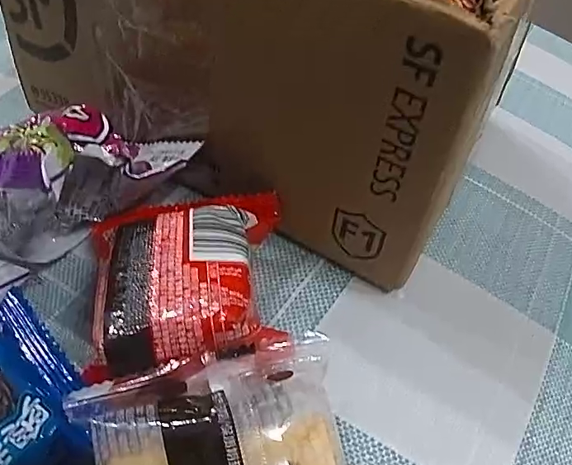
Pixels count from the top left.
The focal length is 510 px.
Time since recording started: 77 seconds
distance from camera to the spot near (180, 285) in millimetres? -> 150 millimeters
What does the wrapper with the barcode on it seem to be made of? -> It seems to be made of thin, shiny plastic.
Depth check: is pixel (561, 74) in front of pixel (71, 23) from the camera's point of view? Write 1 for yes and 0 for no. -> 0
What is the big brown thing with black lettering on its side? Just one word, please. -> Box
Distance of pixel (25, 359) from the lens in millimetres? -> 140 millimeters
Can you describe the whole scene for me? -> Several packets in shiny wrappers, including red, blue and purple ones, lie next to a brown carton marked SF EXPRESS. A clear packet with something pale yellow inside sits at the front. Everything rests on a checked cloth in white and pale blue-green.
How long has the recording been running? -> 77 seconds
